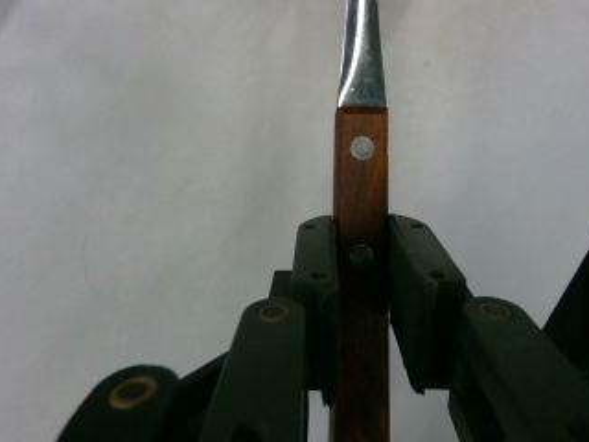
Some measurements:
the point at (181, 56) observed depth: 5.5 inches
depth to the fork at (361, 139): 3.3 inches
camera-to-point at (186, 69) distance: 5.5 inches
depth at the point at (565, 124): 5.5 inches
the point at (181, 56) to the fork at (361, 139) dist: 3.4 inches
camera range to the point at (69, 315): 5.5 inches
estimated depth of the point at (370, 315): 3.5 inches
